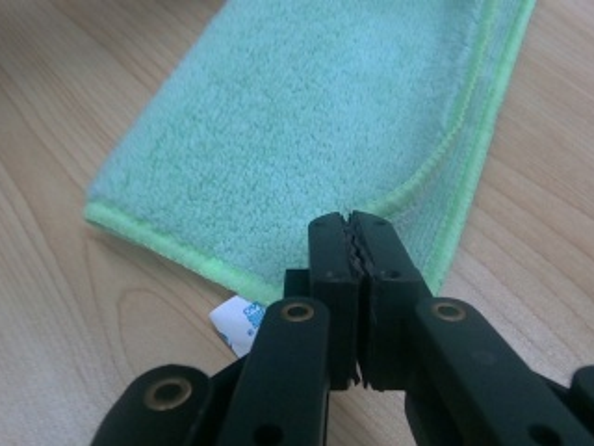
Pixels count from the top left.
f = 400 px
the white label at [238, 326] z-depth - 0.123 metres.
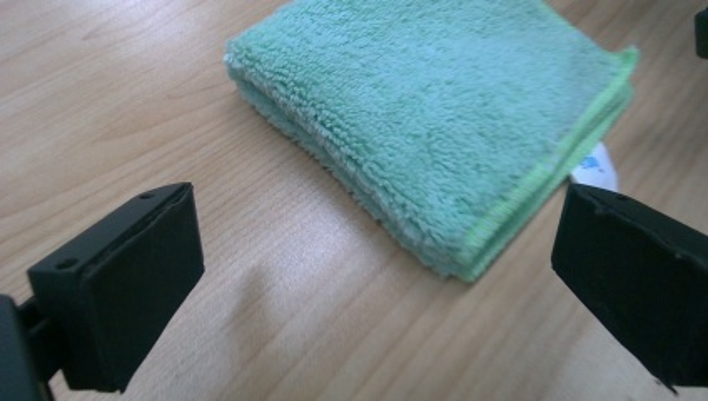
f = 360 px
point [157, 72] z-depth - 0.160 metres.
